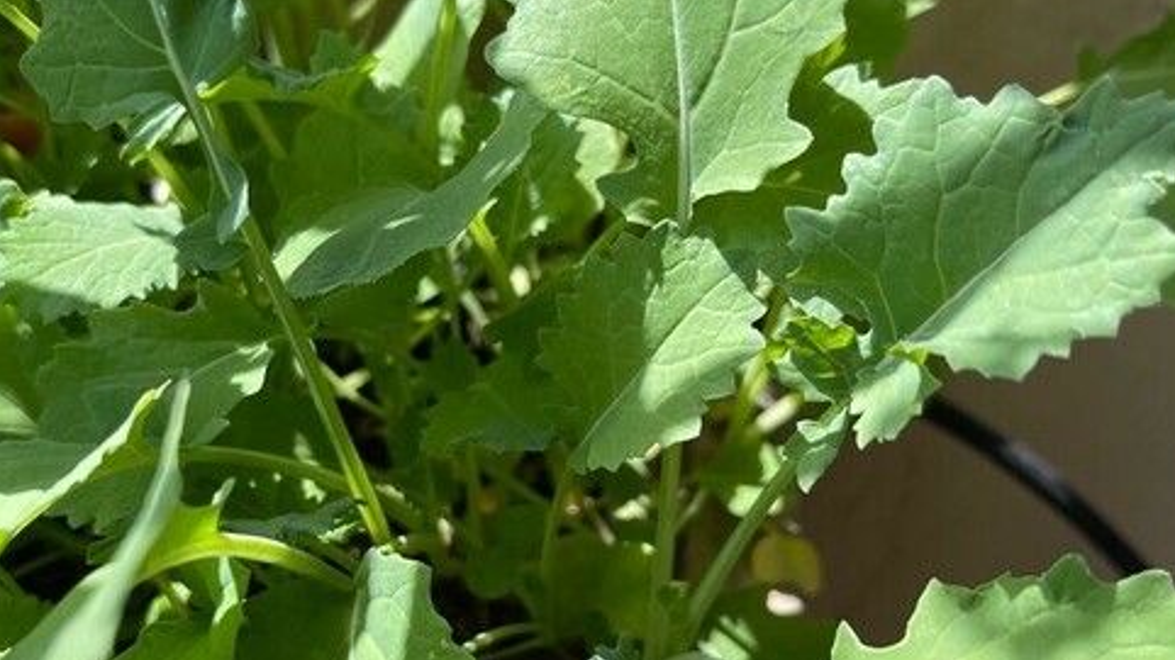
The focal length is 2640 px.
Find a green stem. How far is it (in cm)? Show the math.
Pixel: (293, 327)
Edge pixels: (166, 40), (386, 546)
Apparent span = sqrt((386 - 166)^2 + (546 - 40)^2) = 552 px
True span ≈ 10.1 cm
Depth = focal length * true span / apparent span = 2640 * 10.1 / 552 = 48.3 cm
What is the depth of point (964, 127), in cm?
44.2
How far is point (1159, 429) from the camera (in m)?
0.67
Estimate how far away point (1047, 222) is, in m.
0.44
